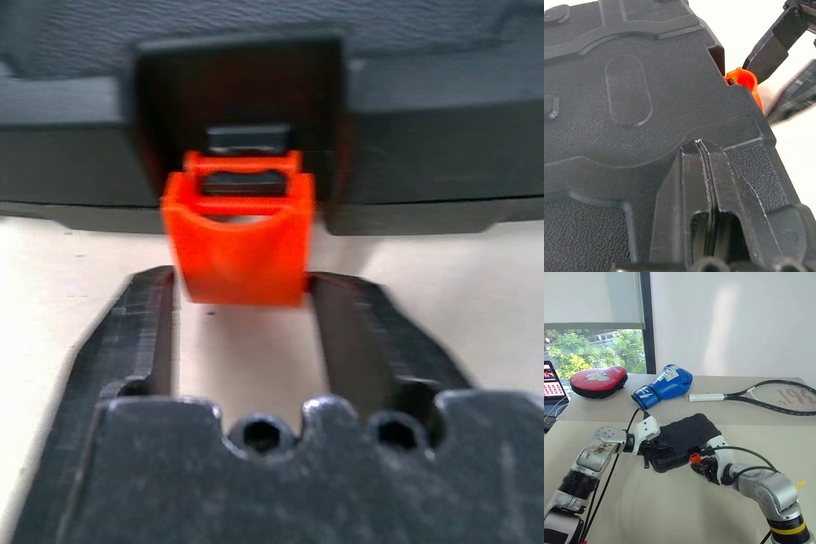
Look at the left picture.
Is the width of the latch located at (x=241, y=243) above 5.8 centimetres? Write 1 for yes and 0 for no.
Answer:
0
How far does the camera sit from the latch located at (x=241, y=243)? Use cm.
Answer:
Estimated at 8.9 centimetres.
